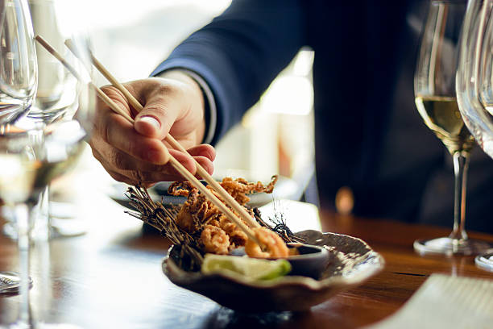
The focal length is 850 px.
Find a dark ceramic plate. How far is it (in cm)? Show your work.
Pixel: (287, 288)
Edges: (174, 283), (383, 264)
Apparent size = √((383 - 174)² + (283 - 264)²) = 210 px
Physical size ≈ 14.0 cm
Depth = focal length · physical size / apparent size = 850 · 14.0 / 210 = 56.7 cm
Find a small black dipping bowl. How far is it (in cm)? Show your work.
Pixel: (303, 260)
Edges: (231, 251), (328, 263)
Apparent size = √((328 - 231)² + (263 - 251)²) = 98 px
Physical size ≈ 6.9 cm
Depth = focal length · physical size / apparent size = 850 · 6.9 / 98 = 59.8 cm
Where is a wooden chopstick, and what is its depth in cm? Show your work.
Pixel: (171, 158)
Edges: (36, 35), (260, 245)
Apparent size = √((260 - 36)² + (245 - 35)²) = 307 px
Physical size ≈ 23.6 cm
Depth = focal length · physical size / apparent size = 850 · 23.6 / 307 = 65.3 cm
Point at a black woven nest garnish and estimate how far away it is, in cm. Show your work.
Pixel: (181, 235)
Edges: (125, 211), (304, 240)
Apparent size = √((304 - 125)² + (240 - 211)²) = 181 px
Physical size ≈ 14.3 cm
Depth = focal length · physical size / apparent size = 850 · 14.3 / 181 = 67.2 cm
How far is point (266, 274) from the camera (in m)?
0.566
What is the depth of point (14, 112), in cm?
66.5
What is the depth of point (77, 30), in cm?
57.1
